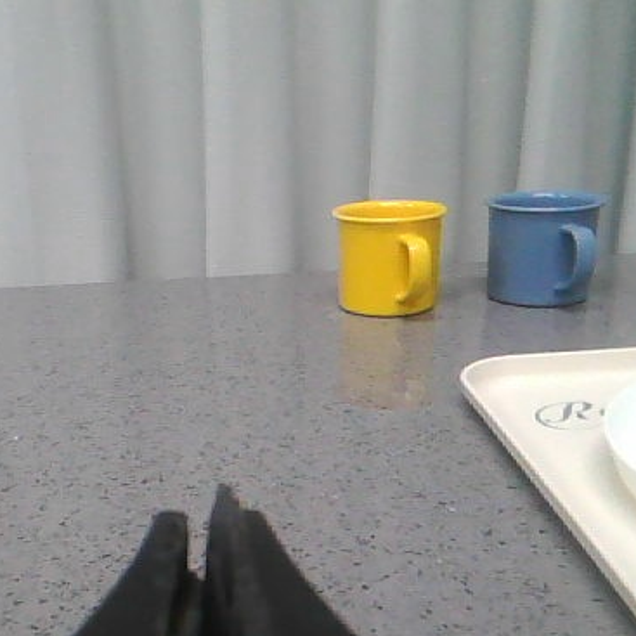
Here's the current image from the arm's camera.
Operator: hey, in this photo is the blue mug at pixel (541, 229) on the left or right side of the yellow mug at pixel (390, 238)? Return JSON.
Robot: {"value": "right"}
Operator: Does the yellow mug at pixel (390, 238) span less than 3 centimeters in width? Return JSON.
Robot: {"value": false}
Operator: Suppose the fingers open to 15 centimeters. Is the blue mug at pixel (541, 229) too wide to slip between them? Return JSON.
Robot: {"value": false}
